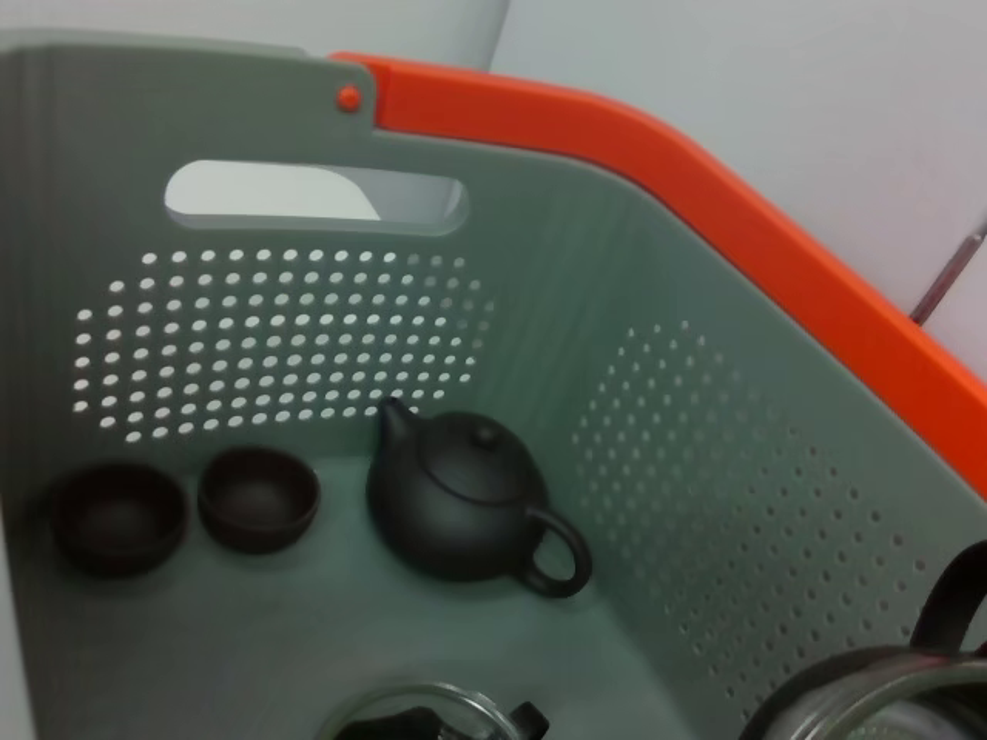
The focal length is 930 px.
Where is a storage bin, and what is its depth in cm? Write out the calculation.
Pixel: (759, 446)
Edges: (493, 77), (493, 697)
Size in the image = 697 - 77 = 620 px
True size: about 23.5 cm
Distance = focal length * true size / size in the image = 930 * 23.5 / 620 = 35.2 cm
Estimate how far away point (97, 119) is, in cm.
27.7
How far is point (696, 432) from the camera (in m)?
0.37
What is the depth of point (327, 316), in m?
0.38
